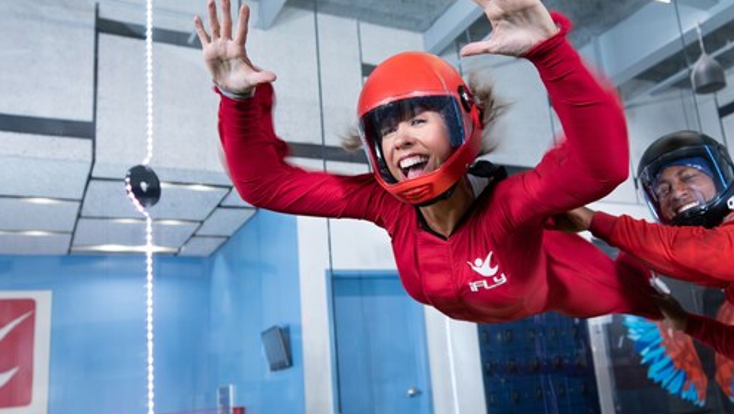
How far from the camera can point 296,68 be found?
14.7 ft

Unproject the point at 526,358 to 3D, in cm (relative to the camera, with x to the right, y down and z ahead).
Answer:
(111, 104, 452)

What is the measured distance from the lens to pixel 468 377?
4.68m

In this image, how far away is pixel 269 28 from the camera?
178 inches

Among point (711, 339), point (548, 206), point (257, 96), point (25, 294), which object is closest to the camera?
point (548, 206)

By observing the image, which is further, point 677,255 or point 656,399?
point 656,399

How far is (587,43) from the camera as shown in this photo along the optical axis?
461 centimetres

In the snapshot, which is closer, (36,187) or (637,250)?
(637,250)

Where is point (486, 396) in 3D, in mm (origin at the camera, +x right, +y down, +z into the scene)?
(833, 1307, 4552)

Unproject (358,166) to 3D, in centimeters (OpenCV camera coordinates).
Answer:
(-3, -27, 464)

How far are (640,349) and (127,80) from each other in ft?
13.4

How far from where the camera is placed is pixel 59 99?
13.5 feet

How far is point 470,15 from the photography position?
4388mm

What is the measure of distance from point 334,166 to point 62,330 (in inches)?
69.8

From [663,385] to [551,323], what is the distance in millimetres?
1153

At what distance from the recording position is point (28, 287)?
13.0 ft

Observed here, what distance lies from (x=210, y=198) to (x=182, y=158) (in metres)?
0.28

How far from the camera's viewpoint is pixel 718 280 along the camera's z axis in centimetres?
154

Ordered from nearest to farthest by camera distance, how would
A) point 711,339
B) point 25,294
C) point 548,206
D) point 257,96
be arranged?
point 548,206 → point 257,96 → point 711,339 → point 25,294

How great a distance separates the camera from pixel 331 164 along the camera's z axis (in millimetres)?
4474

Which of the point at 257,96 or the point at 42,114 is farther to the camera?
the point at 42,114

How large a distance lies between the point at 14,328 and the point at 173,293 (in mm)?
773

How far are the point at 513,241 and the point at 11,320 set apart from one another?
319cm
